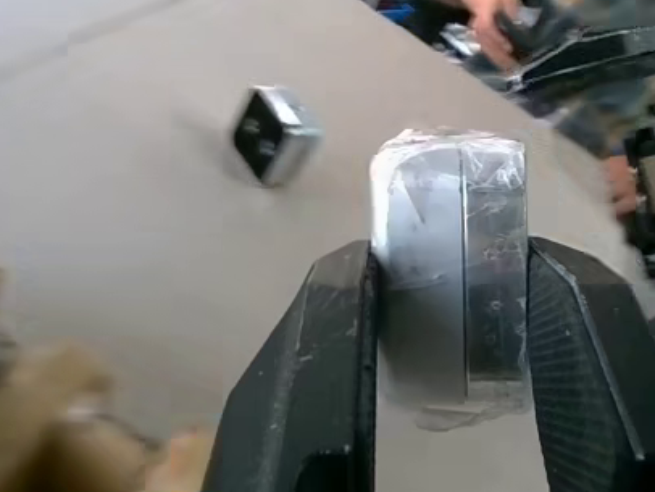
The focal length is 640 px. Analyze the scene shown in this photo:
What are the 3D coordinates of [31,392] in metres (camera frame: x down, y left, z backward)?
(0.038, 0.076, -0.173)

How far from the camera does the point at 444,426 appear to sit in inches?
4.02

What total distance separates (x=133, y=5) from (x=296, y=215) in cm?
18.9

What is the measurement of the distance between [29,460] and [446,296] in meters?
0.125

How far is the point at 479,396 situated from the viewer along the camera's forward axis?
0.319ft

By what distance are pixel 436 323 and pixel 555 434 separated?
0.078 feet

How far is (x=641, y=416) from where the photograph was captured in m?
0.060

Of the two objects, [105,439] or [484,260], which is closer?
[484,260]

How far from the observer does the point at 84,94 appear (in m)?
0.328

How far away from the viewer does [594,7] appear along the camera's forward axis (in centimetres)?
90.6

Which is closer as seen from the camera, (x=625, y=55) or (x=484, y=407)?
(x=484, y=407)

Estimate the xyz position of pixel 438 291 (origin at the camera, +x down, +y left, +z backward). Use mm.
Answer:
(6, -16, -91)

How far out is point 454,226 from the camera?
3.52 inches

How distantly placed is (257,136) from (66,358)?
0.181 m

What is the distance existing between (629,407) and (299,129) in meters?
0.277

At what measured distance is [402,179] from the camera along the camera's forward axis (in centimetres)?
9.6

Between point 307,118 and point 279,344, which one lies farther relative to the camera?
point 307,118

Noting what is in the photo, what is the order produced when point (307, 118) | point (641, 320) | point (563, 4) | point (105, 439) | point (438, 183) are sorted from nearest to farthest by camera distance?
1. point (641, 320)
2. point (438, 183)
3. point (105, 439)
4. point (307, 118)
5. point (563, 4)

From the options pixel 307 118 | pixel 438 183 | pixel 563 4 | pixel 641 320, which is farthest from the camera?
pixel 563 4

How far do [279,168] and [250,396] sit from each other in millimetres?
273

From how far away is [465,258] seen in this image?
88mm

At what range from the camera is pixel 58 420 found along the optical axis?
0.561ft

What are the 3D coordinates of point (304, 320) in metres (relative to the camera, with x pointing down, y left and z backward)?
(0.009, 0.003, -0.079)
